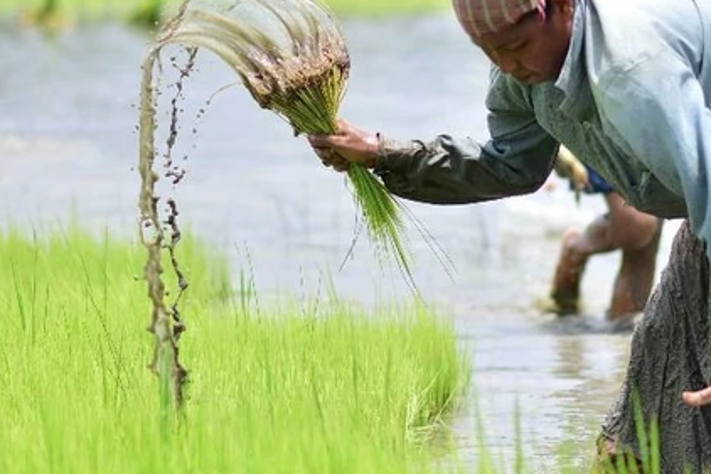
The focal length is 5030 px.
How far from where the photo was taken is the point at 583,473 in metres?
10.8

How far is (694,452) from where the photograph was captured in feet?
31.4

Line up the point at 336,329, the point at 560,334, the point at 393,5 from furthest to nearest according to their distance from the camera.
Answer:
1. the point at 393,5
2. the point at 560,334
3. the point at 336,329

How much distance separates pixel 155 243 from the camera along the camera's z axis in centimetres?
973

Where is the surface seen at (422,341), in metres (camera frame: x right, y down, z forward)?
(0.17, 0.26, 12.59)

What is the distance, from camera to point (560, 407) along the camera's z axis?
12.6 metres

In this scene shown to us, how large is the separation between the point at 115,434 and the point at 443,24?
35.9 metres

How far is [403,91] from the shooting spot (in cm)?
3198

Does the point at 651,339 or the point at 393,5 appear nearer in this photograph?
the point at 651,339

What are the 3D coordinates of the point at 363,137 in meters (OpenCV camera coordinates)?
(0.01, -0.19, 9.67)

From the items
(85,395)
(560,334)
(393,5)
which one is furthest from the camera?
(393,5)

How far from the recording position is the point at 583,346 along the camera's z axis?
14.6 m

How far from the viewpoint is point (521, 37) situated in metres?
8.63

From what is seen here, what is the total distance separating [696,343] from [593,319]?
6104 millimetres

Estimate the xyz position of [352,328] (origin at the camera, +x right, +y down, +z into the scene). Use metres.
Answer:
(-0.01, 0.22, 12.14)

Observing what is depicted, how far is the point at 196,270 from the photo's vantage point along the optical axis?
15490mm

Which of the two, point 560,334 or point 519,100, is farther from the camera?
point 560,334

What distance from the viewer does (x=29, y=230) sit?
17.6 metres

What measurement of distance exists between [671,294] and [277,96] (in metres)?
0.87

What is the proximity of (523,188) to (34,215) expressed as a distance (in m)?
10.6

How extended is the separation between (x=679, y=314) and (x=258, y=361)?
5.22 feet

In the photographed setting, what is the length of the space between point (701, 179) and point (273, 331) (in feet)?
11.2
